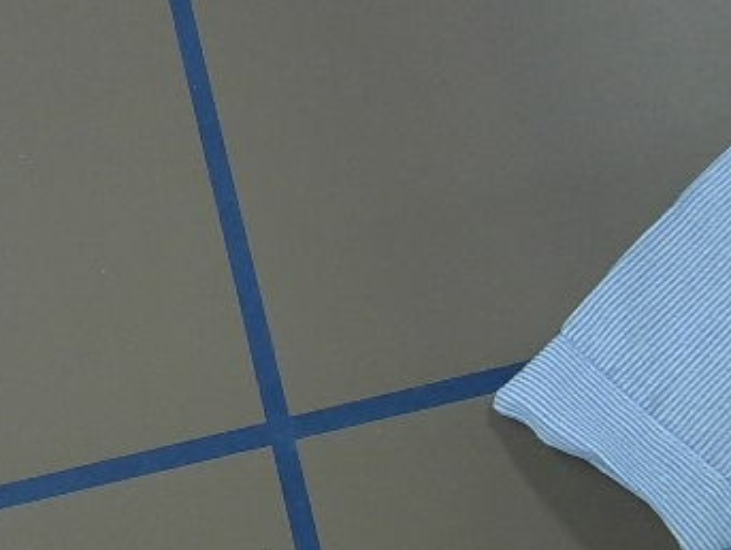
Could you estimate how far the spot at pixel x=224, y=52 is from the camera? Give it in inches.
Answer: The depth is 18.3 in.
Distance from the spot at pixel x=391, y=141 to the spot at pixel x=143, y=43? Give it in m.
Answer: About 0.125 m.
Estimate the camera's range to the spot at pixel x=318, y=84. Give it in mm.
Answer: The spot at pixel x=318, y=84 sits about 459 mm away.
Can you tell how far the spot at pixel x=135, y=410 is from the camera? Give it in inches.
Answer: It's roughly 16.1 in from the lens.
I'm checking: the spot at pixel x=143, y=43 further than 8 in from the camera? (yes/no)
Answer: Yes.
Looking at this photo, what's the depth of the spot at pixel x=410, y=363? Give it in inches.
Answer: Roughly 16.5 in from the viewpoint.
